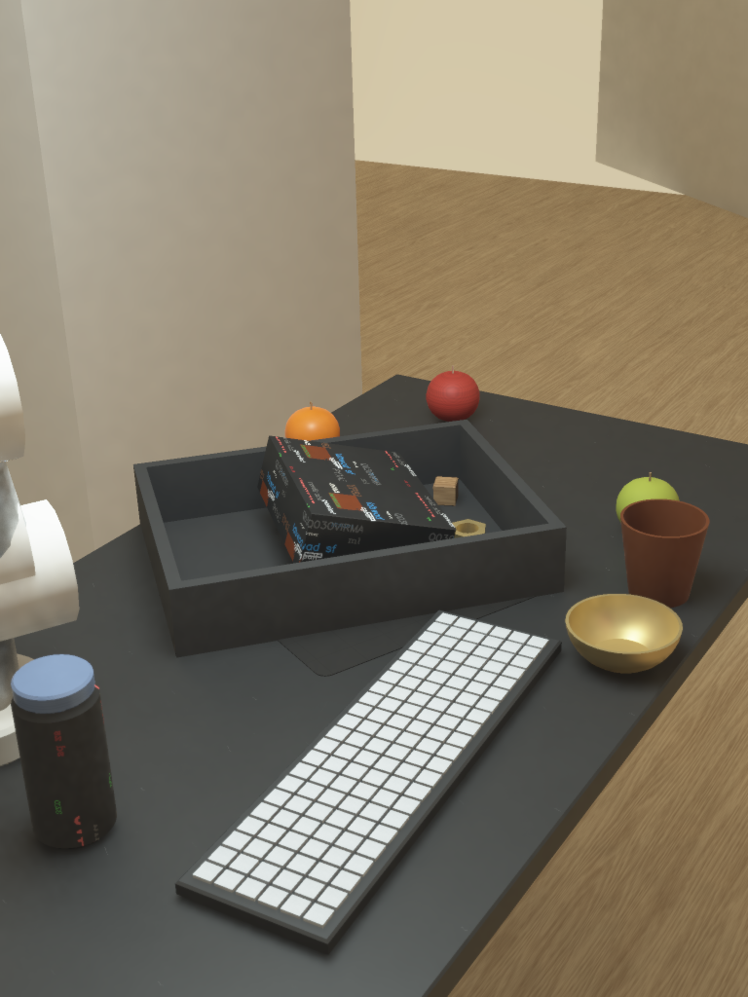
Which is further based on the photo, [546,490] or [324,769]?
[546,490]

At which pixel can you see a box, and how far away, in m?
[346, 499], 1.345 m

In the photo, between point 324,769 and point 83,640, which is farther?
point 83,640

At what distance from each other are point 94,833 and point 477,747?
317 mm

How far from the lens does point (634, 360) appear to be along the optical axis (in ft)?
12.569

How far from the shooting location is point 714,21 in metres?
5.265

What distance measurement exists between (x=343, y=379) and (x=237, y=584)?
161.8cm

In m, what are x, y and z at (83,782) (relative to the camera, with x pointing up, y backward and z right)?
(-0.214, -0.988, -0.219)

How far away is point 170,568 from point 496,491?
400 mm

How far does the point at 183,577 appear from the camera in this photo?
54.86 inches

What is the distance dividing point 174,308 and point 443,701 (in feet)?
4.371

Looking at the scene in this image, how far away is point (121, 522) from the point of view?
91.06 inches

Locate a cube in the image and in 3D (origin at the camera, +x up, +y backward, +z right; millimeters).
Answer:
[445,491], at (8, -1523, 83)

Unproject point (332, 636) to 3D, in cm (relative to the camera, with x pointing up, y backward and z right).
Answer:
(-13.5, -128.4, -4.1)

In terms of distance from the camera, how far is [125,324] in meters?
2.211

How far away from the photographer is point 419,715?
1133 mm

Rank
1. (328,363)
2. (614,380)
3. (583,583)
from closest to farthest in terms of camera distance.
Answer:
1. (583,583)
2. (328,363)
3. (614,380)

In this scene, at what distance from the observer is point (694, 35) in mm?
5405

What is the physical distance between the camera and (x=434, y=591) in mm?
1308
